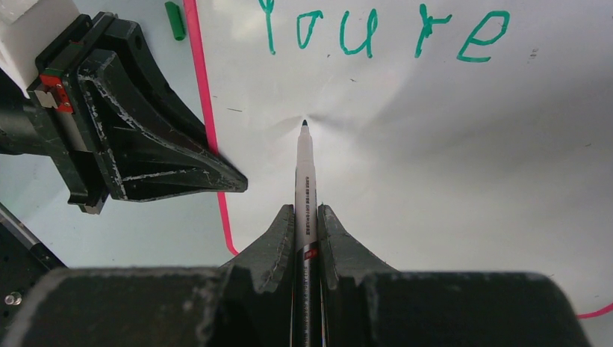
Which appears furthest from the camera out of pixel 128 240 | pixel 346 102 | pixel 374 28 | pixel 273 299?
pixel 128 240

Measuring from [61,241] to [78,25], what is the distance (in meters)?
0.28

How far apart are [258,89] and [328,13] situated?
57 millimetres

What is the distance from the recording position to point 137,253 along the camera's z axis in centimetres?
34.4

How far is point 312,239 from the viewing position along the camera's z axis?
0.12 metres

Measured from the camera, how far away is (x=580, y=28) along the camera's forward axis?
136mm

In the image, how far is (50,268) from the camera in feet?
1.13

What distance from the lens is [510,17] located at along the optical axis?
0.449 ft

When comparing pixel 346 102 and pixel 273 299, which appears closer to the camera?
pixel 273 299

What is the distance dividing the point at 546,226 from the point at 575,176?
49mm

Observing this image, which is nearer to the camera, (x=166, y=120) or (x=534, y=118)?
(x=534, y=118)

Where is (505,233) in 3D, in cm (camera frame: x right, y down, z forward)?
(14.5, 4.4, 23.2)

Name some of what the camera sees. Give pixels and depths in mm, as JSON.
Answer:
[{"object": "large glossy white whiteboard", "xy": [453, 167], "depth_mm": 197}, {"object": "slim white-barrelled marker", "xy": [302, 173], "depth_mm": 156}]

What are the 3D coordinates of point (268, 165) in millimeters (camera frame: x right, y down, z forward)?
(-26, -5, 223)

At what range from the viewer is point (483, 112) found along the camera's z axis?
16.9cm

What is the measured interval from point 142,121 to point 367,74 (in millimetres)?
125

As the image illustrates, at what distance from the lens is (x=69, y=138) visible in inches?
6.63

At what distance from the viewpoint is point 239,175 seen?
23.1cm
